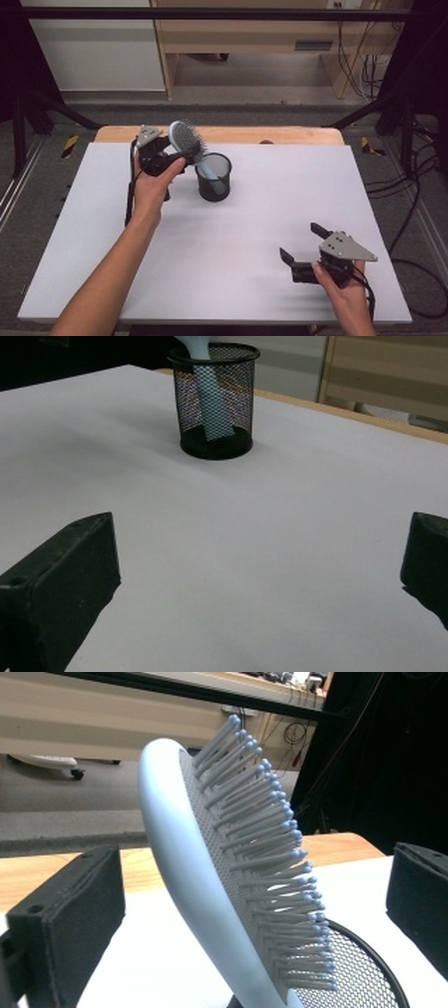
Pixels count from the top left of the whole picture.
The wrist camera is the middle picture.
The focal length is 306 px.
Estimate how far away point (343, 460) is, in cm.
32.6
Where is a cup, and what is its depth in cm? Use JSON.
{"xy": [239, 392], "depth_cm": 29.2}
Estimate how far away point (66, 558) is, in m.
0.068
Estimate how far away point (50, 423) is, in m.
0.394
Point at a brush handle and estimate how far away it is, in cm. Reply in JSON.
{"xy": [210, 405], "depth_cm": 28.9}
